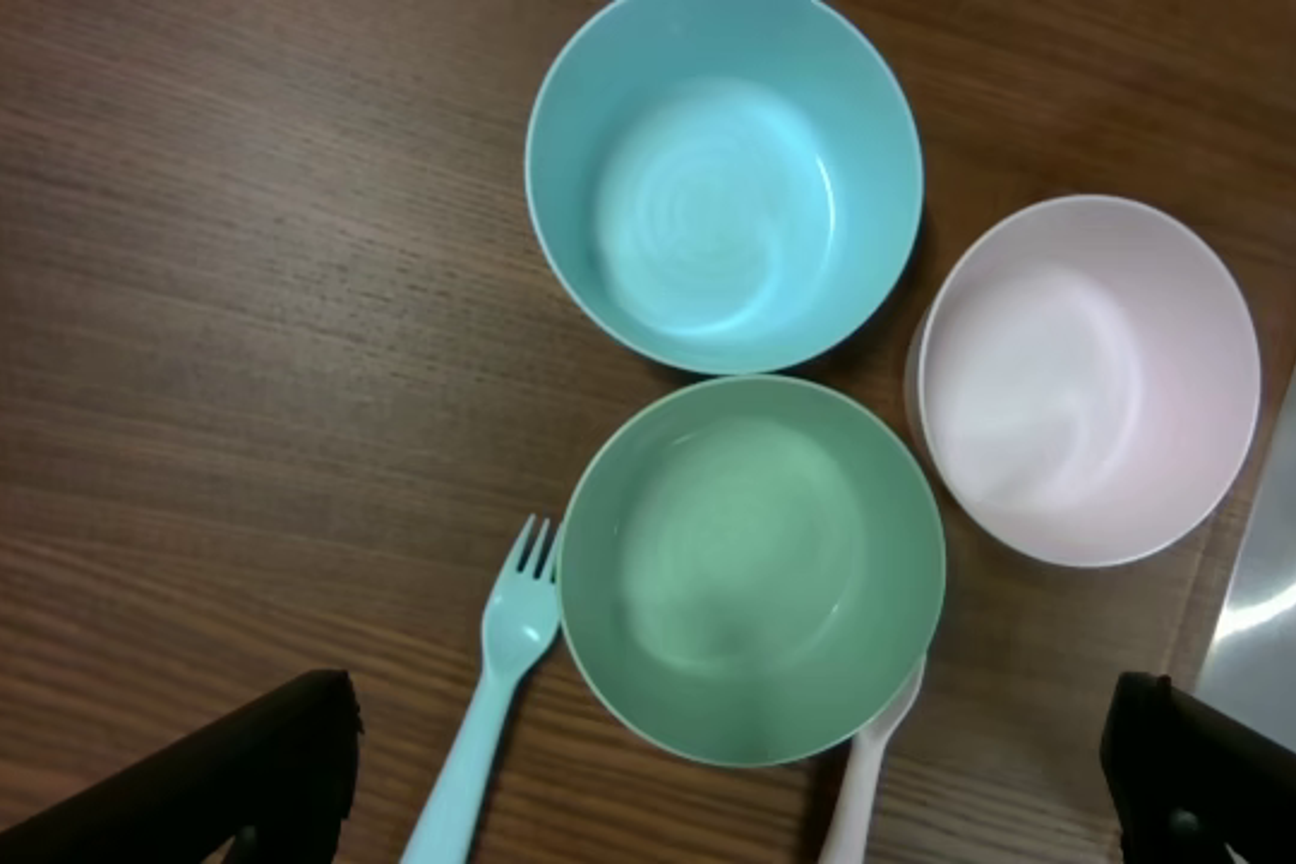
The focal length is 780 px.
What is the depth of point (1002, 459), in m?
0.292
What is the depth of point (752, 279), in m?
0.278
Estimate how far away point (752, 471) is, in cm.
27.9
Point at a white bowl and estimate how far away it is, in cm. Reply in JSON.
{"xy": [1083, 375], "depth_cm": 29.5}
